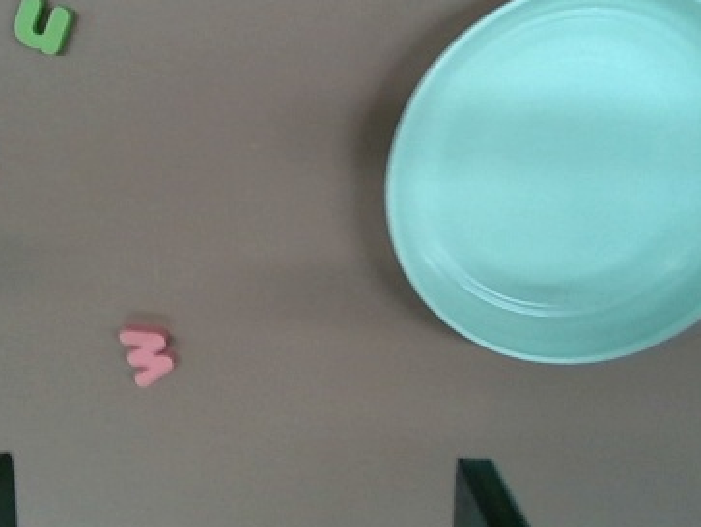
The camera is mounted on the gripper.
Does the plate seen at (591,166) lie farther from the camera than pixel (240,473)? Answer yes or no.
no
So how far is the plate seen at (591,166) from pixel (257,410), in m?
0.229 m
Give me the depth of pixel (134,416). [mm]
435 mm
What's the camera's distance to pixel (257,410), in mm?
440 mm
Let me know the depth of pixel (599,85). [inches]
14.7 in
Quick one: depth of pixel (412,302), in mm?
420 mm
